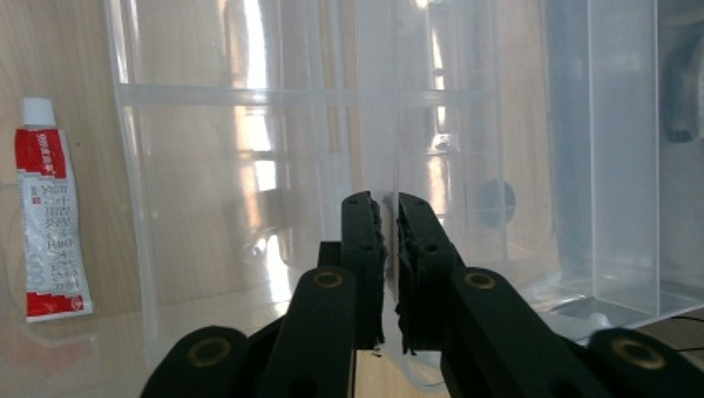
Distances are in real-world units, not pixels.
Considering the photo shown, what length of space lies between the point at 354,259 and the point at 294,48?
0.241 m

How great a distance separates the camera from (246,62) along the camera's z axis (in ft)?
0.873

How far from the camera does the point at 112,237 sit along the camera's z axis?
0.239 m

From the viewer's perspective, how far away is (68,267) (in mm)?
221

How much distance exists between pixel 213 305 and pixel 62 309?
0.295 feet

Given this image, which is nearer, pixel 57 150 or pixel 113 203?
pixel 57 150

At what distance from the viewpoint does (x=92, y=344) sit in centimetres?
23.7

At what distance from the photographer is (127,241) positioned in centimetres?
24.2

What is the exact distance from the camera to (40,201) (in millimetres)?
211

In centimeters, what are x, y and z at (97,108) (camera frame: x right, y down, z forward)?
(-16.5, -5.9, 23.3)

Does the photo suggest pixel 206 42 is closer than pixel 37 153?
No

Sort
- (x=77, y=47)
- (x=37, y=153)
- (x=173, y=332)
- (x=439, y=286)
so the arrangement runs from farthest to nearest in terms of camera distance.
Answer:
(x=173, y=332), (x=77, y=47), (x=37, y=153), (x=439, y=286)

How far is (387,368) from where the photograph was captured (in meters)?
0.325

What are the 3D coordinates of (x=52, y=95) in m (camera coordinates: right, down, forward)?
(-0.187, -0.065, 0.223)

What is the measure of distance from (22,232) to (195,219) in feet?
0.318

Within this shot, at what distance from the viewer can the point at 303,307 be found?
6.3 centimetres

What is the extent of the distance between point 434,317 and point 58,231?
0.237m
